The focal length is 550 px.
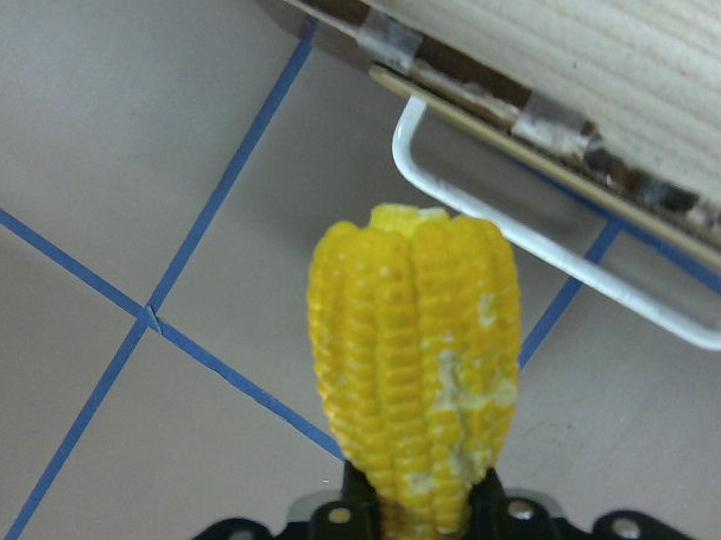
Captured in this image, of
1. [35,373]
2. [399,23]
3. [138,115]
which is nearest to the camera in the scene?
[399,23]

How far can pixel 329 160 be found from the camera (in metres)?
0.393

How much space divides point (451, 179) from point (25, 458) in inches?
15.86

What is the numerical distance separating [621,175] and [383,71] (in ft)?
0.316

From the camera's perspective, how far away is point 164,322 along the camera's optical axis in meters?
0.422

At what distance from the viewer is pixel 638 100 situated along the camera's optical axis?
0.194 metres

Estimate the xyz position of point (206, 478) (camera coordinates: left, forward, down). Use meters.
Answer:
(0.119, 0.428, 0.161)

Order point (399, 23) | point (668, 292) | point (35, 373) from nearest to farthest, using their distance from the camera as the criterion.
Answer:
point (399, 23), point (668, 292), point (35, 373)

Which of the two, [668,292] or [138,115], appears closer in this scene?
[668,292]

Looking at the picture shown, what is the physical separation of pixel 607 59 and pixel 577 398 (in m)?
0.261

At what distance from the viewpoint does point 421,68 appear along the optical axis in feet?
0.628

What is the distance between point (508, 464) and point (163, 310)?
28.0 centimetres

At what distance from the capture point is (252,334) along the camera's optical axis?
412 mm

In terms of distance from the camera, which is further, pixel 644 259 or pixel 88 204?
pixel 88 204

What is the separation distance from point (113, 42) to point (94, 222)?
134 millimetres

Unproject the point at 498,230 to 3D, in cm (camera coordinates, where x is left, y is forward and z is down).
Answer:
(-3.3, 13.0, -0.9)

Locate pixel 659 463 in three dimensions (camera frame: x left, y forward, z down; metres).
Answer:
(-0.209, 0.380, 0.135)

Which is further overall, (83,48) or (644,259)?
(83,48)

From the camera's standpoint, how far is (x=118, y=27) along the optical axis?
407mm

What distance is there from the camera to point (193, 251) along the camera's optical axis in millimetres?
413

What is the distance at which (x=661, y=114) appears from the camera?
193 millimetres

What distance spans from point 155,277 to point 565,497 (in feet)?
1.123

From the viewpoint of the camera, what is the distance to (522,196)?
378 mm
